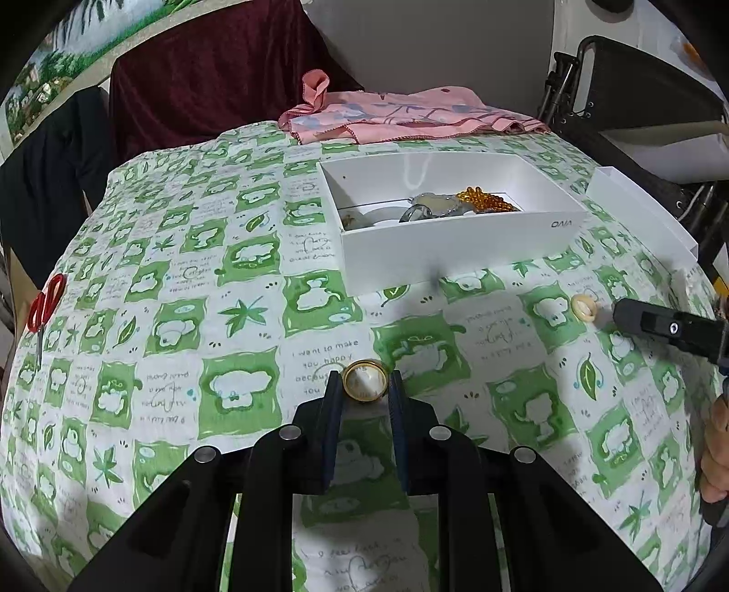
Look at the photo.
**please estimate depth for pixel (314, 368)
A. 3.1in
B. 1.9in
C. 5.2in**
C. 5.2in

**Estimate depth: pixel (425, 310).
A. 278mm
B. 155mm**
B. 155mm

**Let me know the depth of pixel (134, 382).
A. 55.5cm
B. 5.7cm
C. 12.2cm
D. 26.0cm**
C. 12.2cm

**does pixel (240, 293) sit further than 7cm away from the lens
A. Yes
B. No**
A. Yes

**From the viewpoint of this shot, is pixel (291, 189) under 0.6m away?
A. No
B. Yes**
B. Yes

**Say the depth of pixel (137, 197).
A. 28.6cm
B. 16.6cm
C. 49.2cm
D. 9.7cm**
A. 28.6cm

